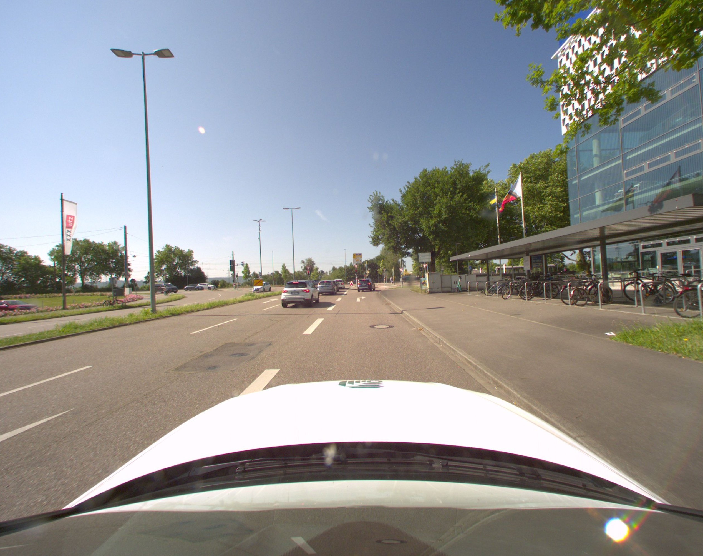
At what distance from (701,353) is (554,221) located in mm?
45524

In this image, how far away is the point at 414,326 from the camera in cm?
861

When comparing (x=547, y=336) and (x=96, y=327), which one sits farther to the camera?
(x=96, y=327)

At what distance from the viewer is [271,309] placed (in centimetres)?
1461

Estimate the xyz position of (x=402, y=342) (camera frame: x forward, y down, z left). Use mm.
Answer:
(6359, 1506, -1224)

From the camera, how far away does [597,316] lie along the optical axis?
7.23m

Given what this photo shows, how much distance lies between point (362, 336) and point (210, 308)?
39.3ft

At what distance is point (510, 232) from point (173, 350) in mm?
50155

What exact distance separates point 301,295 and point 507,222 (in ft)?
119

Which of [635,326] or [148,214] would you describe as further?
[148,214]

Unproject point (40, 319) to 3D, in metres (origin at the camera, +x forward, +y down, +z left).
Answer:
(18.88, 2.84, 21.26)

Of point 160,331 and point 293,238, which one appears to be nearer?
point 160,331

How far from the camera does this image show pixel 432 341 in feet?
21.2

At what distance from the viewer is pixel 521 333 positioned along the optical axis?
614 cm

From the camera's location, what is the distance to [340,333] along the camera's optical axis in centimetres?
766

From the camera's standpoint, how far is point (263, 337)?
746 centimetres

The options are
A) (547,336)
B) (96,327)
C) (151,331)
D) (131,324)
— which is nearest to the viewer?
(547,336)

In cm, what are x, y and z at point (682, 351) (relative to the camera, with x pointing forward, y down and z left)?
(402, 111, -508)

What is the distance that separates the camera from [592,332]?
5742 mm

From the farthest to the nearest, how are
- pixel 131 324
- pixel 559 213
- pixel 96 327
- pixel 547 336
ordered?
pixel 559 213, pixel 131 324, pixel 96 327, pixel 547 336

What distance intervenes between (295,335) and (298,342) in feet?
3.31

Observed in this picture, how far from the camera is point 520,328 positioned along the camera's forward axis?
6.65m

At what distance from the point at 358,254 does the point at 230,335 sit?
143 feet
